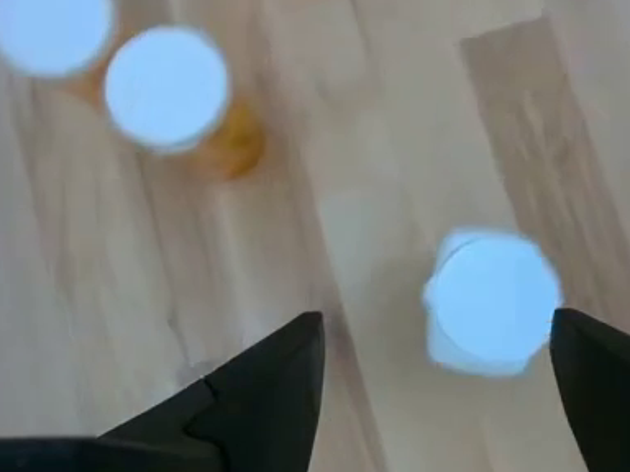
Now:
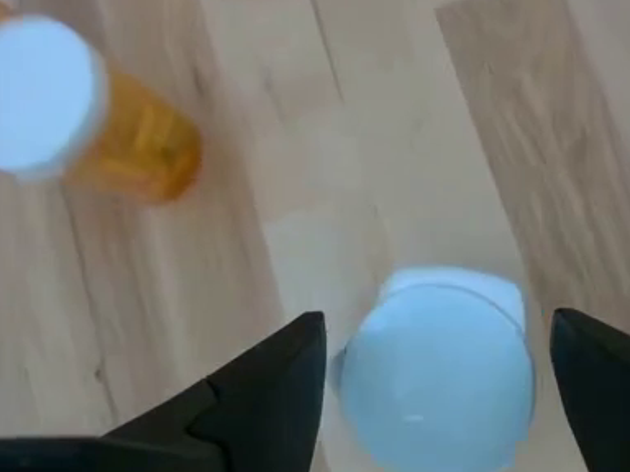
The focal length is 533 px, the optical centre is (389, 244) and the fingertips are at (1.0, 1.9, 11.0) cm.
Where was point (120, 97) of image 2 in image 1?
[234, 98]
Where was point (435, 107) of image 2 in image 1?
[456, 117]
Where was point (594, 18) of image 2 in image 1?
[577, 60]
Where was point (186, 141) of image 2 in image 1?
[255, 131]
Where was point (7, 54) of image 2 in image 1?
[153, 58]
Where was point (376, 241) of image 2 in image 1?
[408, 218]
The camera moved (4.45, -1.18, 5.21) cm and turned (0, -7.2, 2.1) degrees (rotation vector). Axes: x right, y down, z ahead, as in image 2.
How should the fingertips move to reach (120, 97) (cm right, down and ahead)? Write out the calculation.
Match in image 1: (234, 98)
Lens distortion: small
Without the rotation = (234, 98) rotated by (0, 7.2, -2.1) degrees = (299, 107)
Parallax in x = 299 - 120 = 179 px
Pixels from centre = 299 - 389 = -90 px
Depth = (focal length × move right - pixels from centre × move ahead) / parallax = (533 × 4.45 - (-90) × 5.21) / 179 = (2371.85 - (-468.9)) / 179 = 2840.75 / 179 = 15.9 cm
Right of the camera = (x - centre x) × depth / focal length = (120 - 389) × 15.9 / 533 = -8.0 cm
Down from the camera = (y - centre y) × depth / focal length = (97 - 244) × 15.9 / 533 = -4.4 cm
Offset = (right, down, depth) - fingertips = (-8.0, -4.4, 15.9) - (1.0, 1.9, 11.0) = (-9.0, -6.3, 4.9) cm
Is that point where the fingertips would close? no
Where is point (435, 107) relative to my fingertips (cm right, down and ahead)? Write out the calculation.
Match in image 1: (456, 117)
Lens distortion: small
Without the rotation = (456, 117) rotated by (0, 7.2, -2.1) degrees = (521, 110)
Parallax in x = 521 - 435 = 86 px
Pixels from centre = 521 - 389 = 132 px
Depth = (focal length × move right - pixels from centre × move ahead) / parallax = (533 × 4.45 - 132 × 5.21) / 86 = (2371.85 - 687.72) / 86 = 1684.13 / 86 = 19.6 cm
Right of the camera = (x - centre x) × depth / focal length = (435 - 389) × 19.6 / 533 = 1.7 cm
Down from the camera = (y - centre y) × depth / focal length = (107 - 244) × 19.6 / 533 = -5.0 cm
Offset = (right, down, depth) - fingertips = (1.7, -5.0, 19.6) - (1.0, 1.9, 11.0) = (0.7, -6.9, 8.6) cm
Is that point where the fingertips would close? no
